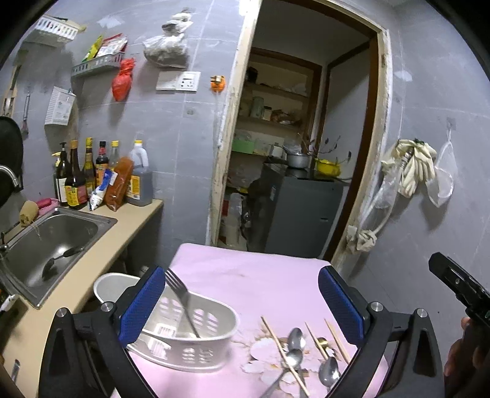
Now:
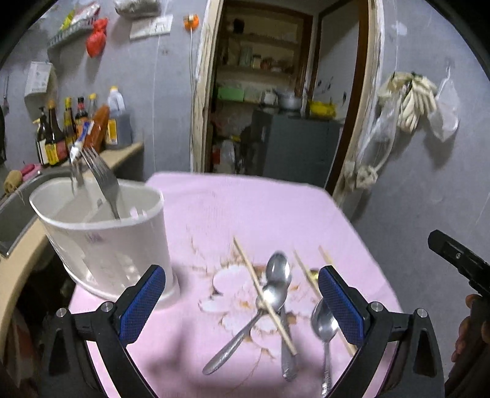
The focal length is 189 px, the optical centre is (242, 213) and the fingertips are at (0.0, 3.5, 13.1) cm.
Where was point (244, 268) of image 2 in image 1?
[272, 340]
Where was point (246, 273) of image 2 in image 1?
[273, 344]
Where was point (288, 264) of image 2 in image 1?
[303, 336]
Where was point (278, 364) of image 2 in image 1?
out of view
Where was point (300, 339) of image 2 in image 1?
[311, 386]
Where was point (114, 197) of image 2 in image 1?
[186, 303]
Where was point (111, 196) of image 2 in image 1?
[184, 302]
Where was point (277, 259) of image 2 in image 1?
[295, 334]
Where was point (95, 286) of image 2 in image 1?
[161, 359]
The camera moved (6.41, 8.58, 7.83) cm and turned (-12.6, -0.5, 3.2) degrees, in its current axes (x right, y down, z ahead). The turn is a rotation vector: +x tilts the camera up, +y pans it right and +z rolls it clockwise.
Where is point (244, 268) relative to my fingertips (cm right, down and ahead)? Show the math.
Same point in image 1: (272, 340)
Lens distortion: too large to triangulate
Depth ≈ 24.2 cm
Right of the camera ≈ 0.3 cm
Down from the camera ≈ 7.2 cm
From the fingertips = (right, down, depth) - fingertips = (0.3, 7.2, 24.2) - (0.0, 3.5, 13.1) = (0.3, 3.7, 11.1) cm
Would the fingertips close on that exact spot? no
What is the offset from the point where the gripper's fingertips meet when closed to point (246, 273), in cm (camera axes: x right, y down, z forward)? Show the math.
Same point in image 1: (273, 344)
Lens distortion: too large to triangulate
Depth ≈ 23.6 cm
Right of the camera ≈ 0.5 cm
Down from the camera ≈ 7.8 cm
From the fingertips = (right, down, depth) - fingertips = (0.5, 7.8, 23.6) - (0.0, 3.5, 13.1) = (0.5, 4.3, 10.5) cm
Would the fingertips close on that exact spot? no
